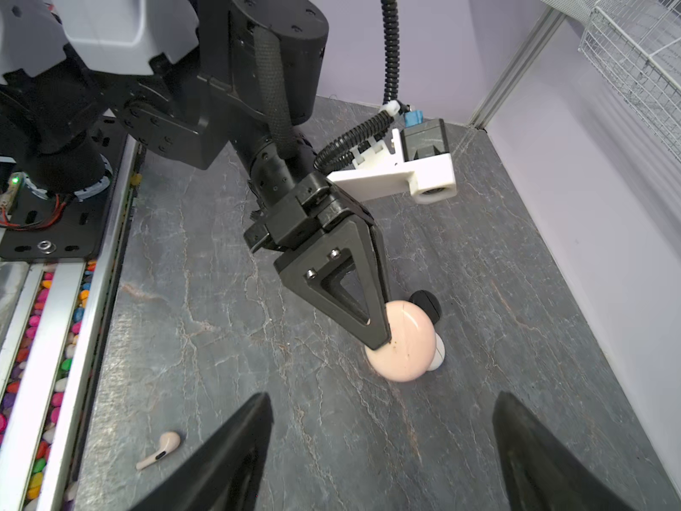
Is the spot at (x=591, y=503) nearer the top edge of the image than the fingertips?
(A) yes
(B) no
B
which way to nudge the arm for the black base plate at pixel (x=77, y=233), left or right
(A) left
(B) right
A
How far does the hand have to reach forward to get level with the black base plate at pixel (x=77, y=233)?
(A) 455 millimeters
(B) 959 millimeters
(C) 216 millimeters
C
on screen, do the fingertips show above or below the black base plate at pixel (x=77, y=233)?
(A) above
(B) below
B
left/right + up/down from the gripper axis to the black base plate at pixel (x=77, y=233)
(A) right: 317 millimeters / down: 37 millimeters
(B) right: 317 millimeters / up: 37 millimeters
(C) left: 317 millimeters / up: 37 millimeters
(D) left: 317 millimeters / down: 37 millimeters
D
